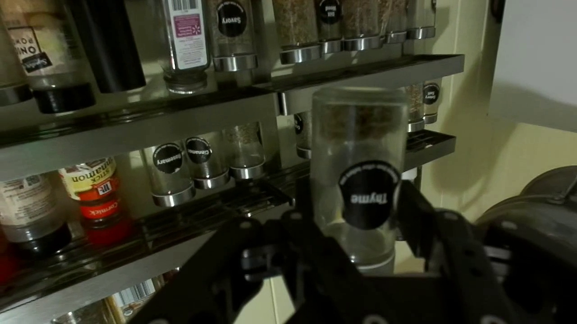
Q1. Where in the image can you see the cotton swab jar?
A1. I can't answer that: there isn't a cotton swab jar in the photo.

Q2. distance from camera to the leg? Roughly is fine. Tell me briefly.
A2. I can't see the leg here.

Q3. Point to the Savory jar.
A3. [231, 42]

